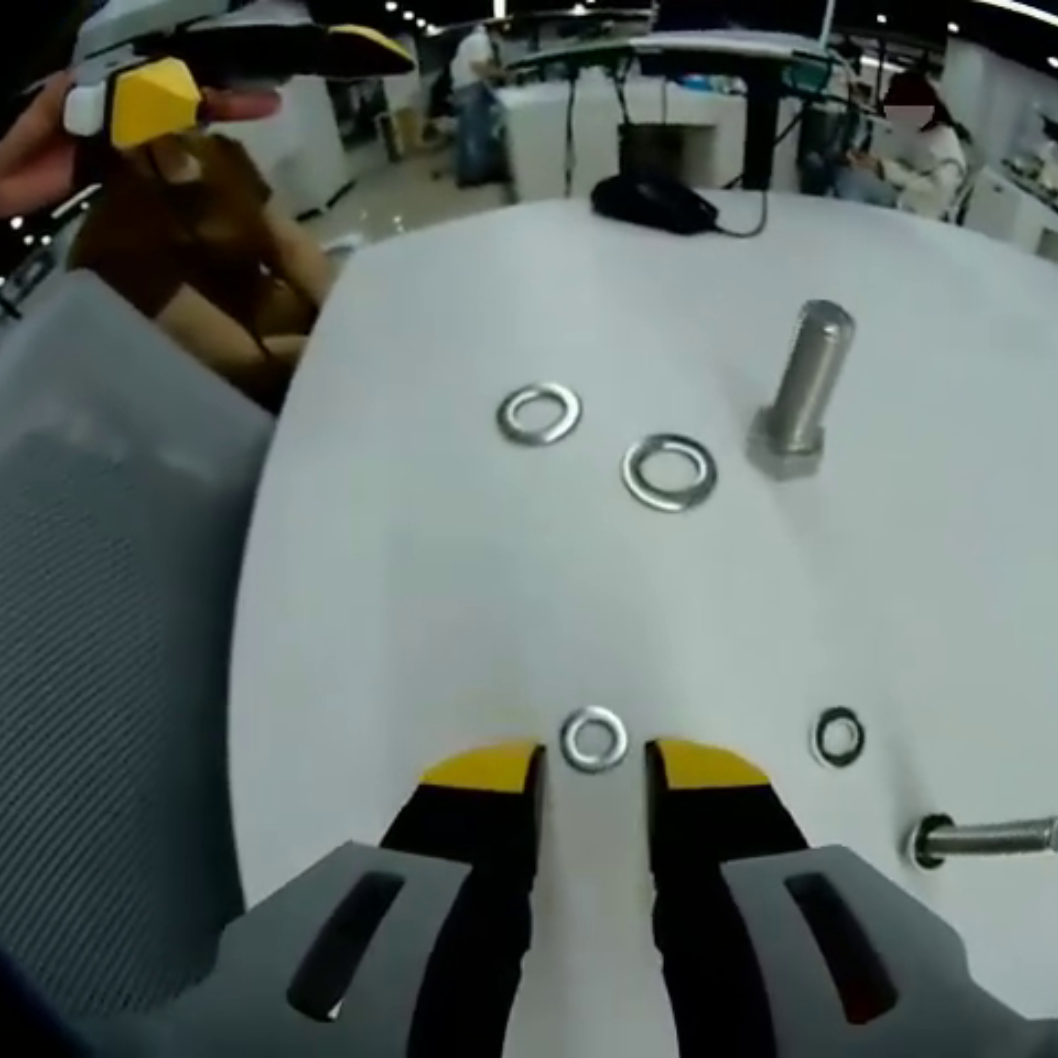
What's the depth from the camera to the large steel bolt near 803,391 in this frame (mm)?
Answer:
139
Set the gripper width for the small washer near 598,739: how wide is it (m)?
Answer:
0.019
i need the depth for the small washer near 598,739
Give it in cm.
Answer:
12.6
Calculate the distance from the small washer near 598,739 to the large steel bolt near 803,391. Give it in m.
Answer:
0.129
